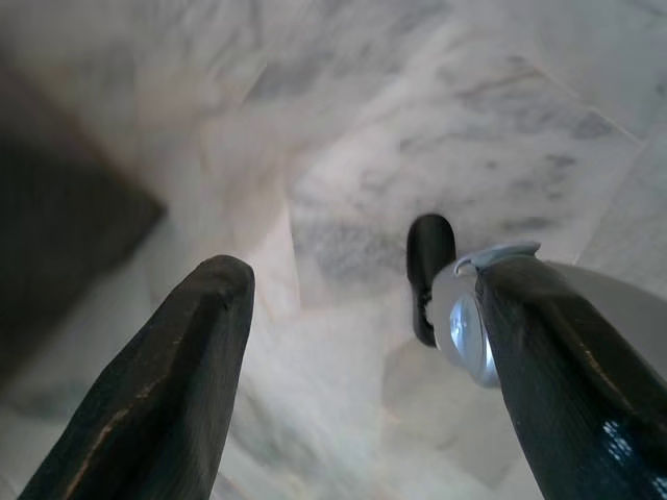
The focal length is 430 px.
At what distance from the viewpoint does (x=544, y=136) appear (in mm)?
602

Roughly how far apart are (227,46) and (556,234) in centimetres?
57.0

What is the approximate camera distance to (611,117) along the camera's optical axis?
1.945ft

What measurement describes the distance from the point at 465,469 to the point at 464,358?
0.44 meters

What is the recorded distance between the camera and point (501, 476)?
2.125 ft

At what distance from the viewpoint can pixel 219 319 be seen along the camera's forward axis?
7.3cm

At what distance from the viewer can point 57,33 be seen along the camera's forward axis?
84.1 cm

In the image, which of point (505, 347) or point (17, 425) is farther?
point (17, 425)

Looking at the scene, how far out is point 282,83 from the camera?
63.2 cm

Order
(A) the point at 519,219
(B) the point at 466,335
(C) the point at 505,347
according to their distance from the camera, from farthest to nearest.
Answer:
(A) the point at 519,219 > (B) the point at 466,335 > (C) the point at 505,347

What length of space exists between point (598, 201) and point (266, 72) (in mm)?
527

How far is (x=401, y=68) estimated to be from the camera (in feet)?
2.01

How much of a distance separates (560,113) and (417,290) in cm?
32.7

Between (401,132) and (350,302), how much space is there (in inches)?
10.53

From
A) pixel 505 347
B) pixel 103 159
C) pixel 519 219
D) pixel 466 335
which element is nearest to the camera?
pixel 505 347

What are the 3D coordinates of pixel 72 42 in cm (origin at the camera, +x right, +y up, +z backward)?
(-52.6, 41.2, -82.5)

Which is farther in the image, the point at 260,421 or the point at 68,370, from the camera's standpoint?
the point at 68,370

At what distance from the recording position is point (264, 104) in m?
0.64

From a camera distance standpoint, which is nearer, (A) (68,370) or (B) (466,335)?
(B) (466,335)

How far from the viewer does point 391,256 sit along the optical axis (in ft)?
2.09

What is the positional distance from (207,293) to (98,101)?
2.919ft

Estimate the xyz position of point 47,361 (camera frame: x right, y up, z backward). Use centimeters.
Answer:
(-59.7, -23.1, -85.6)

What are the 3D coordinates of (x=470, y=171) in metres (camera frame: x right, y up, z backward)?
(0.196, 0.115, -0.615)
